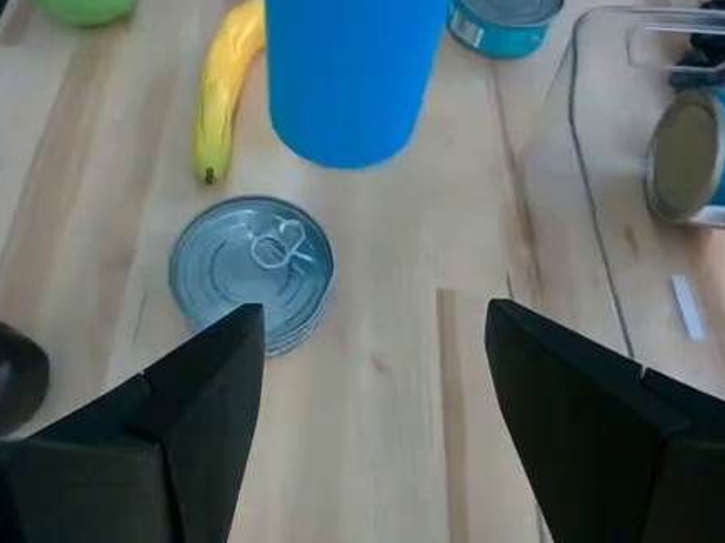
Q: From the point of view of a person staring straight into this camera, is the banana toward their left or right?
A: Right
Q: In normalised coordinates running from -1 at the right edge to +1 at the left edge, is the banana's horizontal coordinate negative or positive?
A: Positive
